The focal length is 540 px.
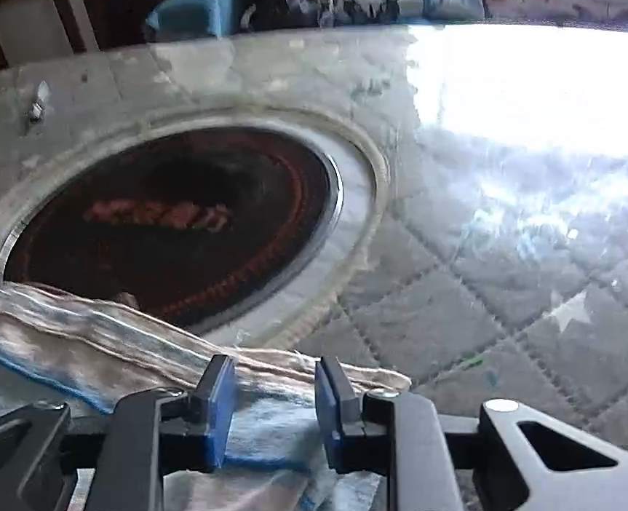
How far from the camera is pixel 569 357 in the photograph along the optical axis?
0.20 metres

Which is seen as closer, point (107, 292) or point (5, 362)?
point (5, 362)

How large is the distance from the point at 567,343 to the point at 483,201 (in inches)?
4.15

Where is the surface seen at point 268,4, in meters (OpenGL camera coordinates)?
(-0.127, 0.756, -1.499)

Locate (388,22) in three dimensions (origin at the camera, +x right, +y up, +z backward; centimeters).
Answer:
(24.4, 72.5, -157.4)

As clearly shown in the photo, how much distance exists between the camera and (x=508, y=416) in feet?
0.29

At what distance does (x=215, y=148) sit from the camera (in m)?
0.39

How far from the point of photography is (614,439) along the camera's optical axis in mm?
169

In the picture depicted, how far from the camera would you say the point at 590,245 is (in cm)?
24.6

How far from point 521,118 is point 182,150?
0.25 metres

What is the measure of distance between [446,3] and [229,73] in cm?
128.2

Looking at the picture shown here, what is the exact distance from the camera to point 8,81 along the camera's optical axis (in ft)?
2.27

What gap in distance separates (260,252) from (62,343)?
0.401 feet

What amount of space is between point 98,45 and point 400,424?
9.764ft

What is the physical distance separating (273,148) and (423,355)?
21.2 centimetres

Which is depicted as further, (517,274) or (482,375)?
(517,274)

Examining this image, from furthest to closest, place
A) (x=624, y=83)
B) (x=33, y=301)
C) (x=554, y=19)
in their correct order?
(x=554, y=19), (x=624, y=83), (x=33, y=301)

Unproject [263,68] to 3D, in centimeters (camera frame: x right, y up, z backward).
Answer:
(-4.7, 18.2, -50.3)

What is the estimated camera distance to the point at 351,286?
25.6cm

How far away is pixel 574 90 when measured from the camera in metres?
0.38

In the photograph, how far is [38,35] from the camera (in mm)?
2617

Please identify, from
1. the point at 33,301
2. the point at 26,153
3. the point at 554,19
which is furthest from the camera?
the point at 554,19
